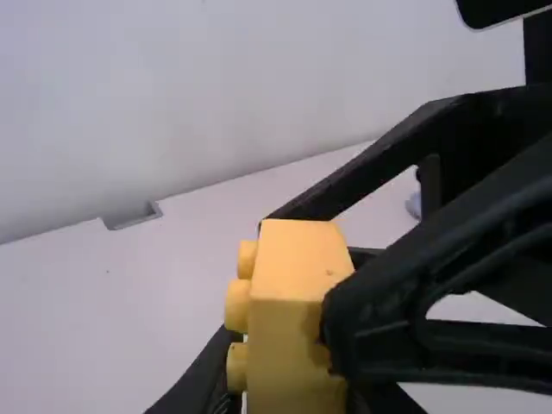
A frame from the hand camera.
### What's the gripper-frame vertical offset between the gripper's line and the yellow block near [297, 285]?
up by 3.6cm

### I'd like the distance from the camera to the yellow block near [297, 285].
around 5.8cm

